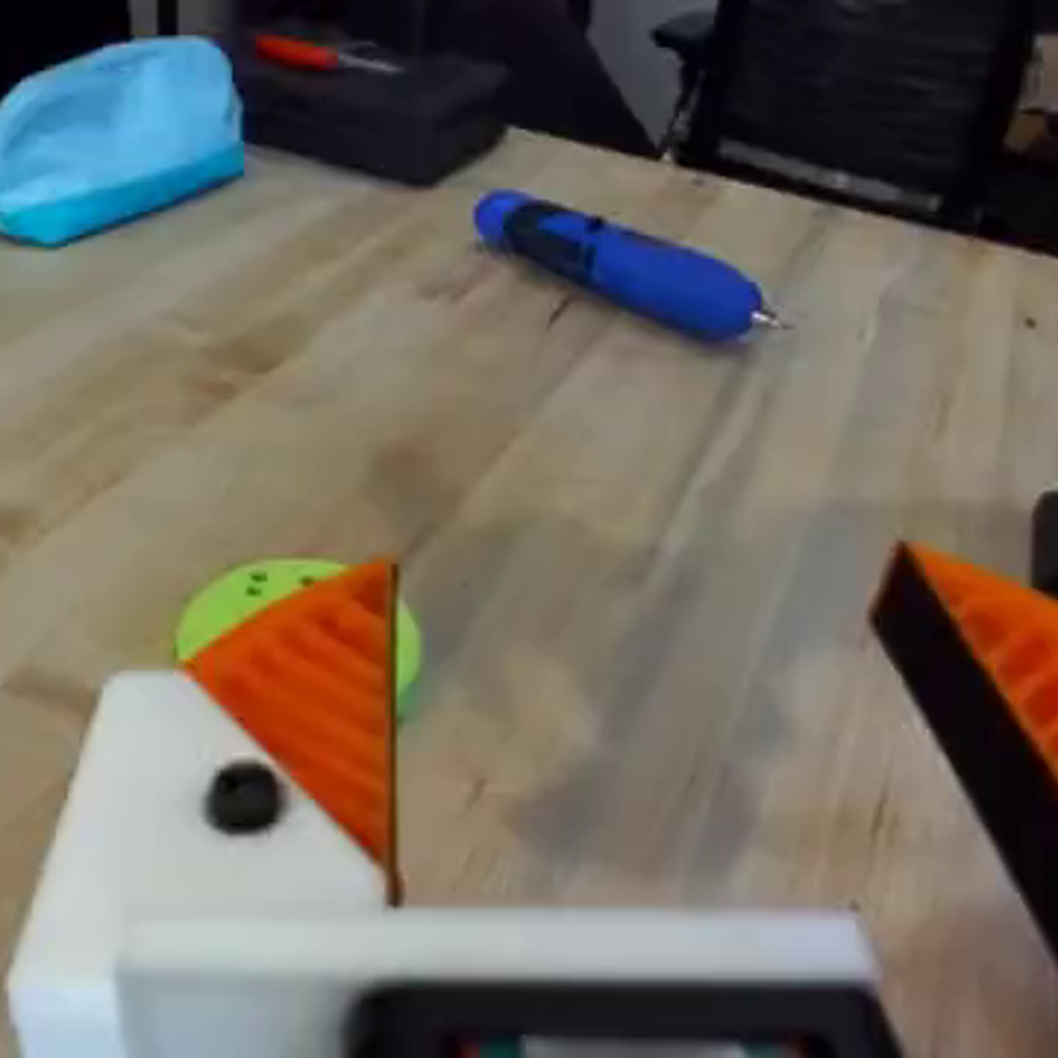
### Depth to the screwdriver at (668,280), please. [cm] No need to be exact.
64 centimetres

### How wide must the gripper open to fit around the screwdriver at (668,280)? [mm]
42 millimetres

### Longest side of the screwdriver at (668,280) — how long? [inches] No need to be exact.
8 inches

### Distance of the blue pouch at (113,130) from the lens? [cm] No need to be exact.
70 centimetres

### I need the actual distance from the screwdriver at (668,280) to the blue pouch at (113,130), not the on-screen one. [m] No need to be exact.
0.37 metres

